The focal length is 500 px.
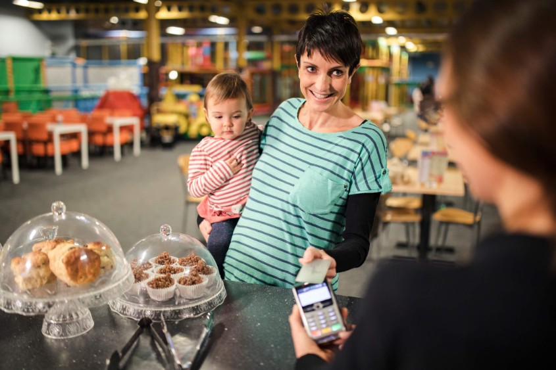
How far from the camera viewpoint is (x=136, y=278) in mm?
1505

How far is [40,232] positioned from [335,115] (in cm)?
99

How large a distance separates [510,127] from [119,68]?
16.2m

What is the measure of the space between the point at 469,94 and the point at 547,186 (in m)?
0.13

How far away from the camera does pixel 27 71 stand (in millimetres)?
12758

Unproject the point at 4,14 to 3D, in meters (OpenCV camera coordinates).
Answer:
(-9.71, -6.08, 17.94)

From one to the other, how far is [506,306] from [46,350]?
1.11 meters

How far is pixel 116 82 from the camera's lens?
42.5 feet

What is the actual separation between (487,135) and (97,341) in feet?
3.60

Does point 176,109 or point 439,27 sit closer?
point 176,109

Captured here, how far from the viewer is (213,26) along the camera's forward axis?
25109 millimetres

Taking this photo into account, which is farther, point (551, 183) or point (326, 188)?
point (326, 188)

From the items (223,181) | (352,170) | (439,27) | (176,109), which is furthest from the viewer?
(439,27)

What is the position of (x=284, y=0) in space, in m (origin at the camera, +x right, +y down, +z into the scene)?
(0.22, -6.05, 16.52)

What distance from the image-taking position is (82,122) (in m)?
10.3

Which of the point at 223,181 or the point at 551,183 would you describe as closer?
the point at 551,183

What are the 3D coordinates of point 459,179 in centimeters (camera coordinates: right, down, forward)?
(173, -6, 482)

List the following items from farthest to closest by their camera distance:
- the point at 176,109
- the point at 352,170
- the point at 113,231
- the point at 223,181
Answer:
1. the point at 176,109
2. the point at 113,231
3. the point at 223,181
4. the point at 352,170

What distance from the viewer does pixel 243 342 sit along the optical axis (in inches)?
50.3

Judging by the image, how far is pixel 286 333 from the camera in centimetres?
132

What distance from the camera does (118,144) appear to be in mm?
10562

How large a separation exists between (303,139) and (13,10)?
20.3 metres

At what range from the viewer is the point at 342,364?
0.68m
